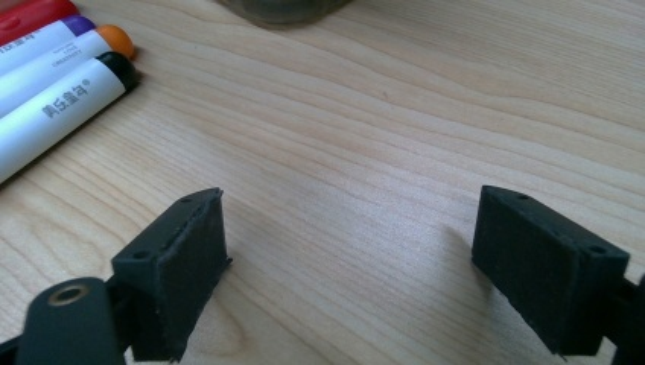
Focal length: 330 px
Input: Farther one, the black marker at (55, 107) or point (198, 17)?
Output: Point (198, 17).
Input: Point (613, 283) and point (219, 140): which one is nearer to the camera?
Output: Point (613, 283).
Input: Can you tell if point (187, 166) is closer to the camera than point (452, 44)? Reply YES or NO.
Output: YES.
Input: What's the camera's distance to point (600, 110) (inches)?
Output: About 5.2 in.
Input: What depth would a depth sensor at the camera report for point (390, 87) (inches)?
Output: About 5.4 in.
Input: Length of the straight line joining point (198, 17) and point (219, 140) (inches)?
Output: About 3.0 in.
